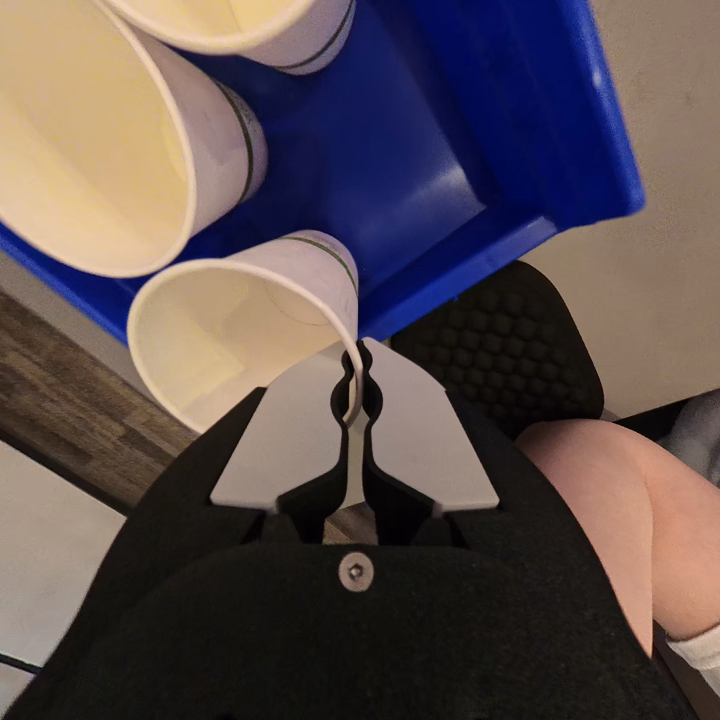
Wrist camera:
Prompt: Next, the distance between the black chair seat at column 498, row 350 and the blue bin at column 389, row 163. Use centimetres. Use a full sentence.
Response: From the black chair seat at column 498, row 350 to the blue bin at column 389, row 163 it is 15 cm.

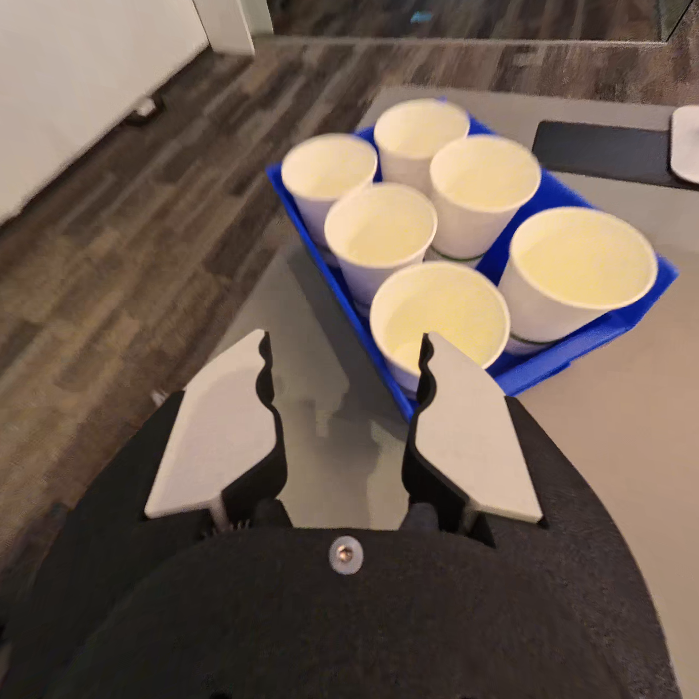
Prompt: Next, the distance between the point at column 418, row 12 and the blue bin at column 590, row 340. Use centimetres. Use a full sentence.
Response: From the point at column 418, row 12 to the blue bin at column 590, row 340 it is 347 cm.

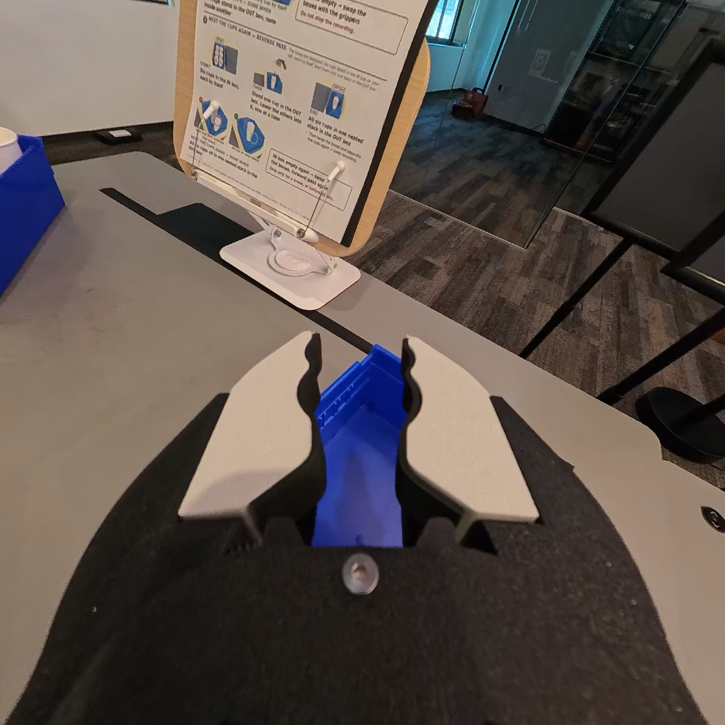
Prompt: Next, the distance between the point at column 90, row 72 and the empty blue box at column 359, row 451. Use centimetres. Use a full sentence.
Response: From the point at column 90, row 72 to the empty blue box at column 359, row 451 it is 338 cm.

